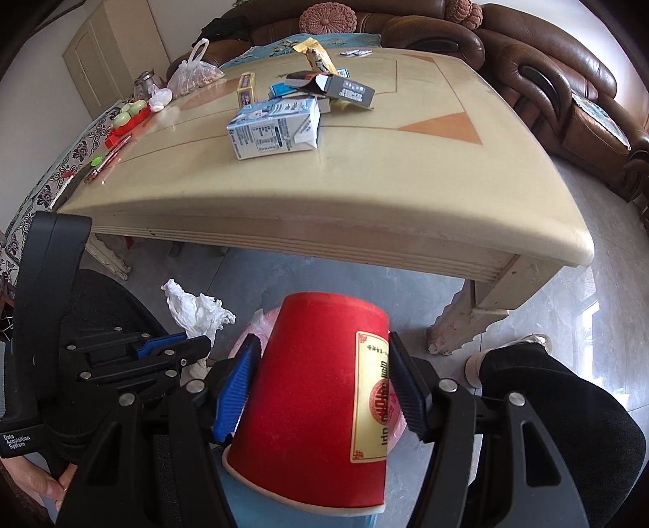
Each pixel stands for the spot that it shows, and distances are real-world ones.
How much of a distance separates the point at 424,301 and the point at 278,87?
1.880 feet

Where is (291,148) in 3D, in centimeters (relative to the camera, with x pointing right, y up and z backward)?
(-2.8, 12.0, -21.7)

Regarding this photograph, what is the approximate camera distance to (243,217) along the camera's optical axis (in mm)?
226

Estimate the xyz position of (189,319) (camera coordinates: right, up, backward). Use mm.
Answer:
(-105, -35, -176)

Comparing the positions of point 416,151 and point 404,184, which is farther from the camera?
point 416,151

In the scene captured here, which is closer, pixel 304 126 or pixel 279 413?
pixel 279 413

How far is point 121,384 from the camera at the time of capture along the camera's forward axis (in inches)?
3.34

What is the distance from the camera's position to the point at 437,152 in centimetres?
20.0

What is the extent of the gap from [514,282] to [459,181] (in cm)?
13.8

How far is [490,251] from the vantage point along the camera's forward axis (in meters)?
0.189

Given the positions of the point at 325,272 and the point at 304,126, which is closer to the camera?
the point at 304,126

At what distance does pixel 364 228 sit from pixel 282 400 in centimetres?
15.7

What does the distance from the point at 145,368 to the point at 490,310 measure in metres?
0.385

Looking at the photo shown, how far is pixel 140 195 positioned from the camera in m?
0.250

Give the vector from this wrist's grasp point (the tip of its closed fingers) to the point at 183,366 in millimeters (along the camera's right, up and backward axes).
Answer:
(-93, -25, -11)

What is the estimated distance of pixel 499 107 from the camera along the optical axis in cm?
26.1

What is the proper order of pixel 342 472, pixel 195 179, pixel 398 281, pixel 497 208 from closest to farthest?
pixel 342 472 → pixel 497 208 → pixel 195 179 → pixel 398 281

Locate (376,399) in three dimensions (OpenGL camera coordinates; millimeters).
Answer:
(20, -46, -83)

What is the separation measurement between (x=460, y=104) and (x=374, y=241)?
27.3cm

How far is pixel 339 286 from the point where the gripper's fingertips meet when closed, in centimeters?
53.9

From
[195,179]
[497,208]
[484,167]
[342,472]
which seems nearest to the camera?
[342,472]

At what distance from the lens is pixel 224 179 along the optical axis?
221 mm

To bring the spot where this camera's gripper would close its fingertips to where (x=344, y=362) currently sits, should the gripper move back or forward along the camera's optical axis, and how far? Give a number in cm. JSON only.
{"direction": "back", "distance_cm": 4.2}

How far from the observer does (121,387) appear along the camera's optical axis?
0.081 m

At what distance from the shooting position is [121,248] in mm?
935

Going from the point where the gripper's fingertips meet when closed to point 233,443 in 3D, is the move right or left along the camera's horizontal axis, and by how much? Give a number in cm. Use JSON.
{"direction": "left", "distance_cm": 3.4}
